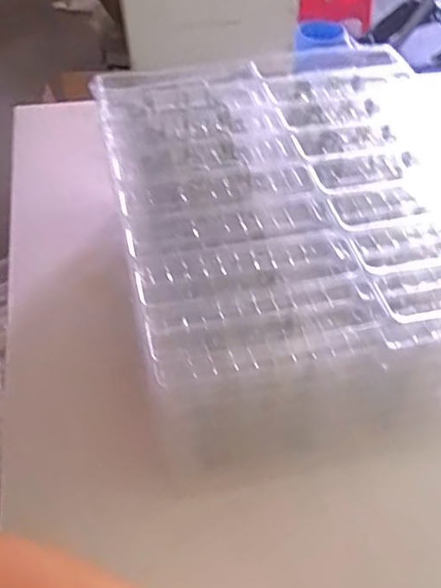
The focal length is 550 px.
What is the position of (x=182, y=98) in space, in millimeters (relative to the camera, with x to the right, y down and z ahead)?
(-37, -198, 631)

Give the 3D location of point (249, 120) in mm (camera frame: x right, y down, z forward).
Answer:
(33, -175, 617)

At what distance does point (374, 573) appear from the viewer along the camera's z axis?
404mm

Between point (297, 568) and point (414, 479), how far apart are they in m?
0.128

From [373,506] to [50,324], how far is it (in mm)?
394

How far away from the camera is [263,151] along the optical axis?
22.90 inches

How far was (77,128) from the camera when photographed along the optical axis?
0.883 m

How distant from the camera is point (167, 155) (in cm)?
59.0

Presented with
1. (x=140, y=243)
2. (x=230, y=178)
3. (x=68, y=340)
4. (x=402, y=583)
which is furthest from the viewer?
(x=68, y=340)

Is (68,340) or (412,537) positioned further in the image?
(68,340)

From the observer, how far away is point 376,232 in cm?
46.7

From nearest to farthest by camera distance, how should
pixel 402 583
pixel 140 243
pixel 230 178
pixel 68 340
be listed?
pixel 402 583 → pixel 140 243 → pixel 230 178 → pixel 68 340

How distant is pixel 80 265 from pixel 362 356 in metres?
0.386

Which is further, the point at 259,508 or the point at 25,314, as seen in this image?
the point at 25,314

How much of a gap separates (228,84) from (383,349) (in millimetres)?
393

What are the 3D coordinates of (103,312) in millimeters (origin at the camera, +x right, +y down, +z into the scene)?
(-128, 24, 621)

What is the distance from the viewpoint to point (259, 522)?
0.434 meters

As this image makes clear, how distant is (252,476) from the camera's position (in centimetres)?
44.6

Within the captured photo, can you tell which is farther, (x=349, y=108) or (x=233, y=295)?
(x=349, y=108)

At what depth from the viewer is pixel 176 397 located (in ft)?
1.207

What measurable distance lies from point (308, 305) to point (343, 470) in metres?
0.147

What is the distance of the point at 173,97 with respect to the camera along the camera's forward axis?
63.5 centimetres

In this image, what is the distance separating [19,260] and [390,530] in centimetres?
51.2
